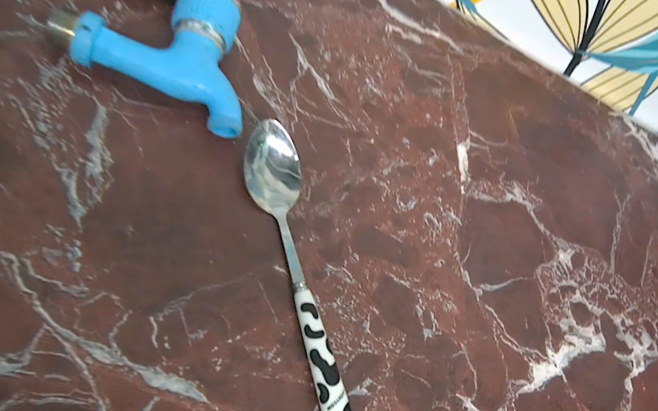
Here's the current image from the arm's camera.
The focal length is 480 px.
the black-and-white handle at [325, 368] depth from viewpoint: 26.5 centimeters.
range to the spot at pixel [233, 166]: 30.3 centimeters.
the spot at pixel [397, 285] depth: 31.9 centimeters.
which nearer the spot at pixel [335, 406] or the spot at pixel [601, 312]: The spot at pixel [335, 406].
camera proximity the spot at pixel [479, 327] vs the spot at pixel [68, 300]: The spot at pixel [68, 300].
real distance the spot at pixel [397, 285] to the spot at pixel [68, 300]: 18.7 centimeters.
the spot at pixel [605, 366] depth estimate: 37.0 centimeters.
